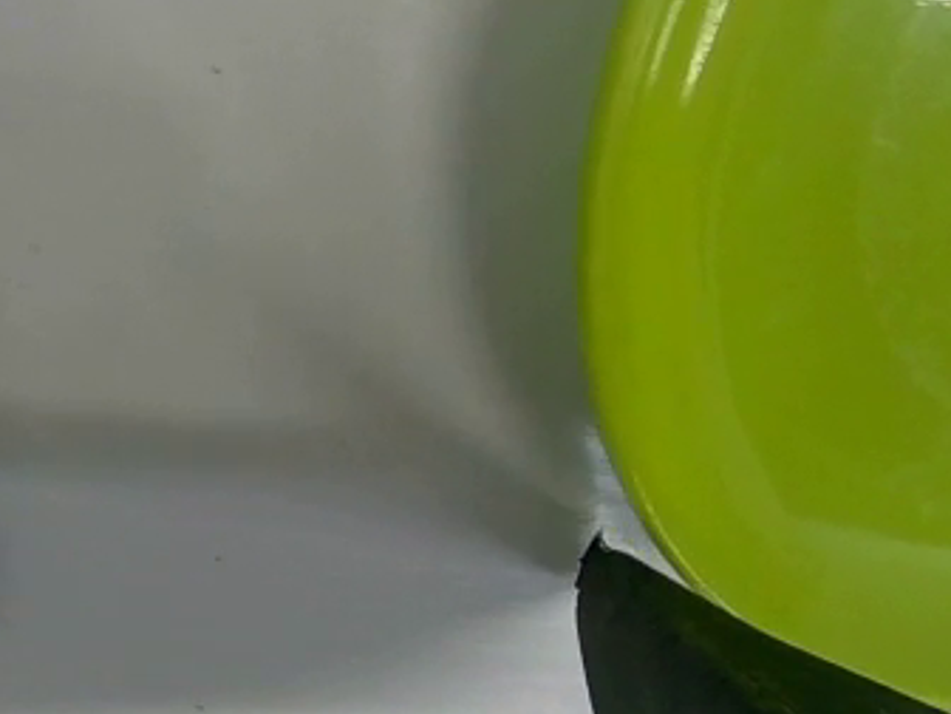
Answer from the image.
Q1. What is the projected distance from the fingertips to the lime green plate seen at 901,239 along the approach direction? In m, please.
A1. 0.019 m

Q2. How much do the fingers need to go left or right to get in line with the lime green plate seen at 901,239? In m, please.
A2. right by 0.076 m

